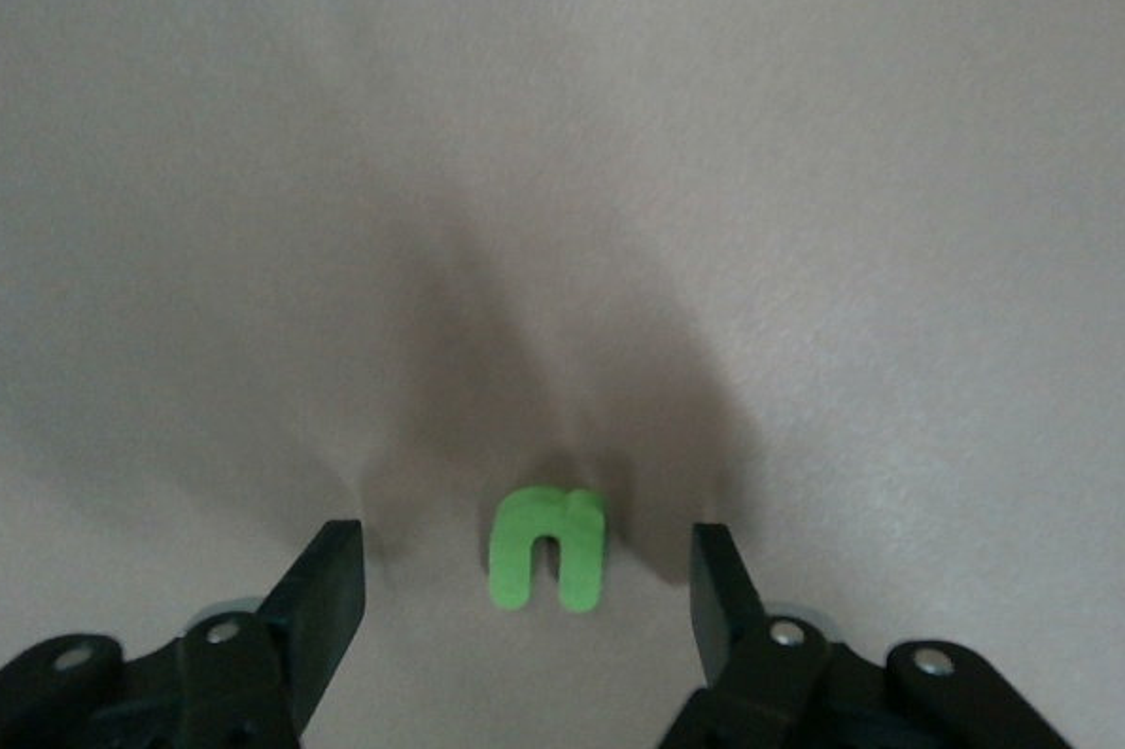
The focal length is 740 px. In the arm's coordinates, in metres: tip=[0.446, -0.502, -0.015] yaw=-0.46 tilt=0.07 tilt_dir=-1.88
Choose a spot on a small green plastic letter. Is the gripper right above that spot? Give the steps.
Small green plastic letter: at (534, 513)
Where the gripper would land: (525, 580)
Error right in the image ≈ 0.004 m
Error up in the image ≈ 0.024 m
Image right, in the arm's axes = (cos(yaw), sin(yaw)) = (cos(-0.46), sin(-0.46)) = (0.896, -0.444)
Image up, in the arm's axes = (-sin(yaw), cos(yaw)) = (0.444, 0.896)
Move = error right * image right + error up * image up = 0.004 * (0.896, -0.444) + 0.024 * (0.444, 0.896) = (0.014, 0.020) m
Target = tip + move = (0.446, -0.502) + (0.014, 0.020) = (0.460, -0.482) m
Distance to move = sqrt(0.014^2 + 0.020^2) = 0.024 m
Lined up (within 0.02 m)? 0.024 >= 0.02, so no
